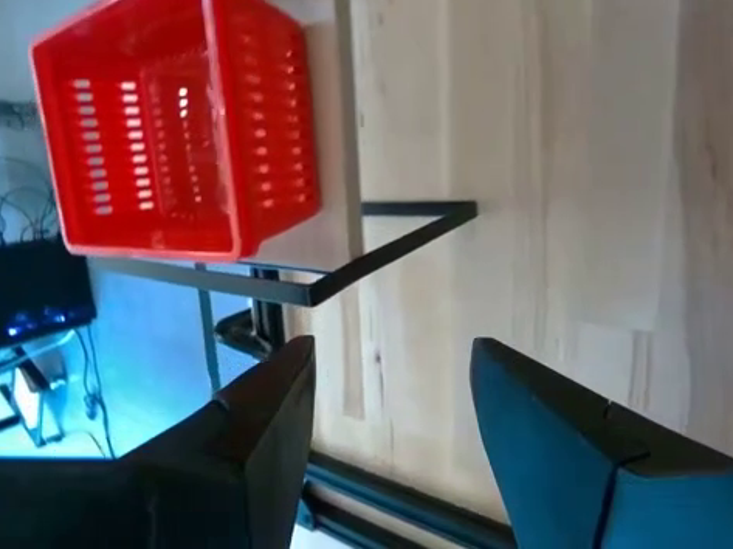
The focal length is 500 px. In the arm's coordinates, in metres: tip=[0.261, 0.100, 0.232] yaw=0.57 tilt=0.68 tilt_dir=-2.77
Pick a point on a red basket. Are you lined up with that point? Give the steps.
Red basket: at (175, 121)
Spot straight below the gripper: (632, 232)
Error right in the picture ≈ -0.220 m
Error up in the picture ≈ 0.066 m
Picture right, in the arm's axes = (cos(yaw), sin(yaw)) = (cos(0.57), sin(0.57)) = (0.842, 0.540)
Picture up, in the arm's axes = (-sin(yaw), cos(yaw)) = (-0.540, 0.842)
Move = error right × picture right + error up × picture up = -0.220 × (0.842, 0.540) + 0.066 × (-0.540, 0.842) = (-0.221, -0.063) m
Goal = tip + move = (0.261, 0.100) + (-0.221, -0.063) = (0.040, 0.037) m
Distance to move = √((-0.221)² + (-0.063)²) = 0.230 m
Lined up (within 0.02 m)? 0.230 ≥ 0.02, so no
